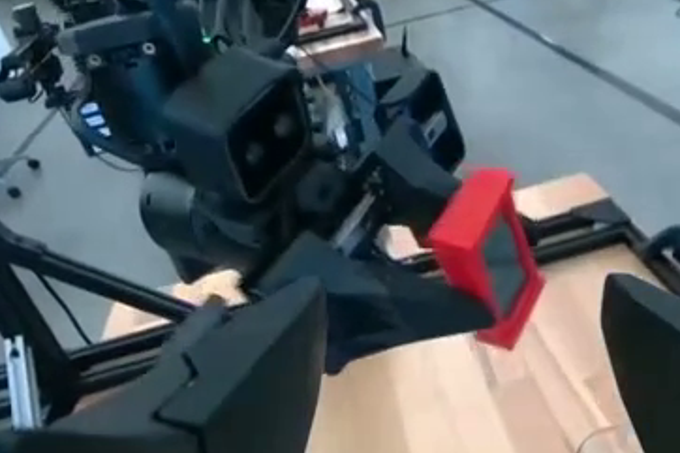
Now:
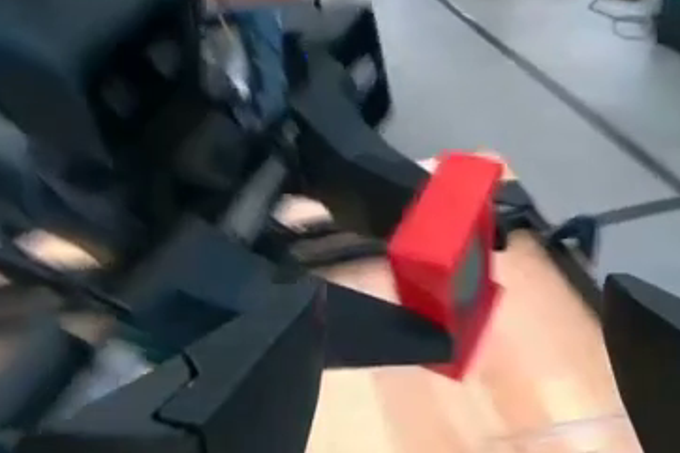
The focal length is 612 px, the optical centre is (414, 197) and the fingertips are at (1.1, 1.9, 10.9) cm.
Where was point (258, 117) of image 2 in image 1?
[357, 160]
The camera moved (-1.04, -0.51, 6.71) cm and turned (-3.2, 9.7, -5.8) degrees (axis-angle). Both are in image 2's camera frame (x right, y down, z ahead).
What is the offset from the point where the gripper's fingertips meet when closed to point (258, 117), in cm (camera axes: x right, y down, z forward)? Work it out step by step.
Match in image 1: (357, 160)
Lens distortion: too large to triangulate
Depth ~ 20.9 cm
Right of the camera = (x - centre x) * depth / focal length = (258 - 414) * 20.9 / 612 = -5.3 cm
Down from the camera = (y - centre y) * depth / focal length = (117 - 197) * 20.9 / 612 = -2.7 cm
Offset = (right, down, depth) - fingertips = (-5.3, -2.7, 20.9) - (1.1, 1.9, 10.9) = (-6.4, -4.6, 10.0) cm
Would the fingertips close on that exact spot? no
